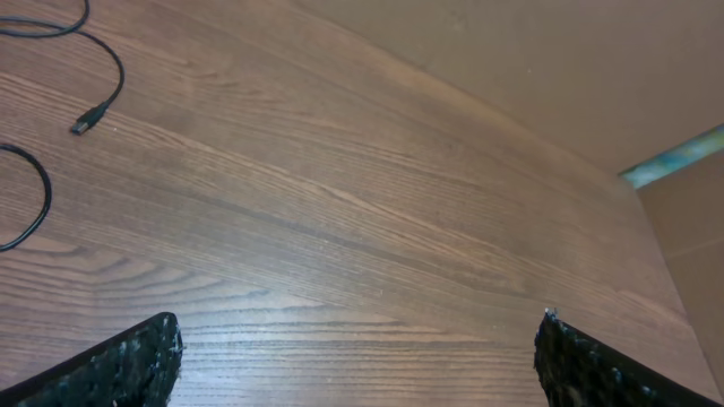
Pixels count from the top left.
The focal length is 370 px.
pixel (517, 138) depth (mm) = 841
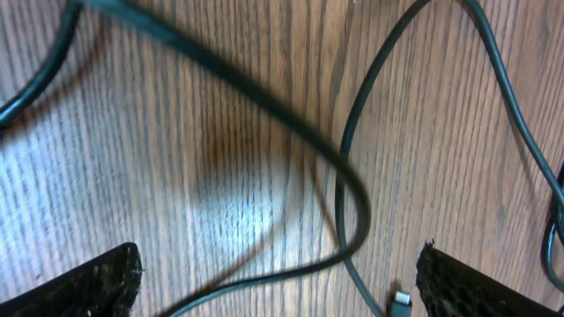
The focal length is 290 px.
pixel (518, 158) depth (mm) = 176
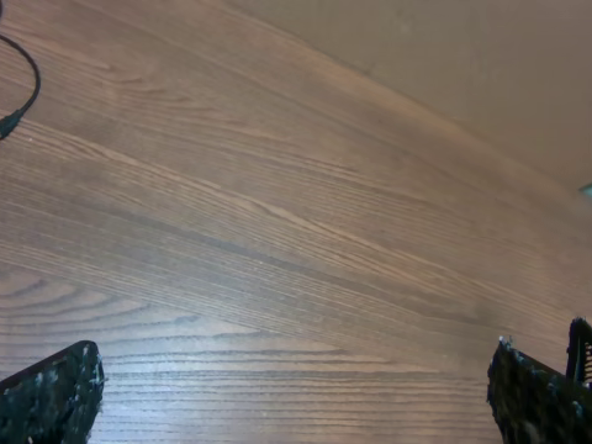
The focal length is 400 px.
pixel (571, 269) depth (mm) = 809
